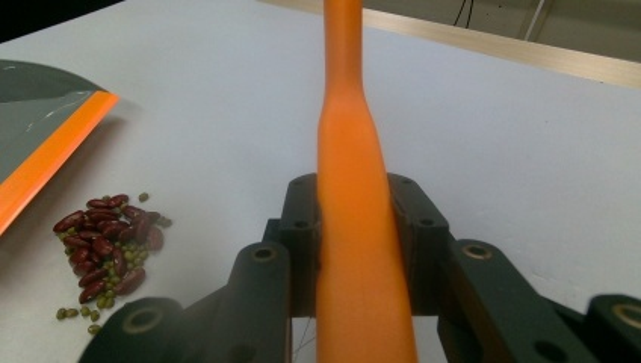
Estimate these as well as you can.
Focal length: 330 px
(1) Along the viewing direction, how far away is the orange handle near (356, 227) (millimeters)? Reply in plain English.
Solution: From where the picture was taken, the orange handle near (356, 227) is about 85 millimeters away.
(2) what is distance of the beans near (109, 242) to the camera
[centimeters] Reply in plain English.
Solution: From where the picture was taken, the beans near (109, 242) is about 18.0 centimeters away.
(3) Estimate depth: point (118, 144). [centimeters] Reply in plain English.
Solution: The z-distance from the camera to point (118, 144) is 25.1 centimeters.
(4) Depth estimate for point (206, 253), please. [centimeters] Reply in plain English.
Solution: From where the picture was taken, point (206, 253) is about 18.1 centimeters away.
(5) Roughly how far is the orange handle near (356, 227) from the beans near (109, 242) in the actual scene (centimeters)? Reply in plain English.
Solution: The Euclidean distance from the orange handle near (356, 227) to the beans near (109, 242) measures 15.9 centimeters.
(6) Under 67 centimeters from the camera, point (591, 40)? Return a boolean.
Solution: false
